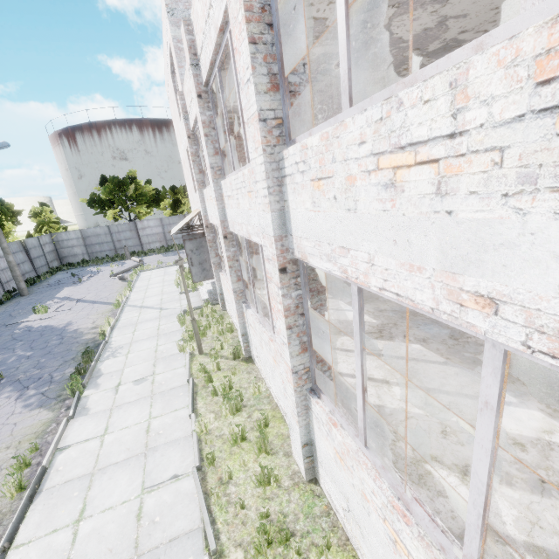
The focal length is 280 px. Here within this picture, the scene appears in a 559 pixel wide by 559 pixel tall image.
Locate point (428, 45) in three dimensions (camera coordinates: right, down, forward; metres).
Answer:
(3.69, -5.78, 6.92)

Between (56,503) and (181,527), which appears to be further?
(56,503)

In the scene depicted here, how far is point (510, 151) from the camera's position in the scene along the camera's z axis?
1.17m

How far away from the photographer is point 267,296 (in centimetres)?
591

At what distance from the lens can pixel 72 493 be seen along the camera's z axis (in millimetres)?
5332

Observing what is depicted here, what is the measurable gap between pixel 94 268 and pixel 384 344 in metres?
29.7

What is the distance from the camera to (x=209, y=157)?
23.9ft

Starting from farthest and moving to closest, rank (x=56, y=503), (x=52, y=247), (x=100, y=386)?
1. (x=52, y=247)
2. (x=100, y=386)
3. (x=56, y=503)

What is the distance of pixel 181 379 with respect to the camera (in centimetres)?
836

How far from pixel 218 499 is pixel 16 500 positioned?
13.1ft

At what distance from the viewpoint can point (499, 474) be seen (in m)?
3.55

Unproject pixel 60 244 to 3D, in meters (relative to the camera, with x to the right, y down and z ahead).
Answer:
(-24.82, -3.91, 31.70)

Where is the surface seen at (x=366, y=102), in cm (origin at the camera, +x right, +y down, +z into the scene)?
(63, -129, 204)

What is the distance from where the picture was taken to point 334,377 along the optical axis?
5.73 m

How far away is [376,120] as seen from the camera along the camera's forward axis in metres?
1.82

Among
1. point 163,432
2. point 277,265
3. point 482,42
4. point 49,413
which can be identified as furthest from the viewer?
point 49,413

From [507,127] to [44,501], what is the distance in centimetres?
826

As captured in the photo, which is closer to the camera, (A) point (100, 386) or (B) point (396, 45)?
(B) point (396, 45)

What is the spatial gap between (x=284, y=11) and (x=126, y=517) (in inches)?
304

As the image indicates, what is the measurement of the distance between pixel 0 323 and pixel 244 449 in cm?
1752

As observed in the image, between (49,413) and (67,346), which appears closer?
(49,413)

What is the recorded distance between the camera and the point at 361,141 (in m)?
2.01

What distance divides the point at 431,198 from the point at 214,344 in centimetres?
922
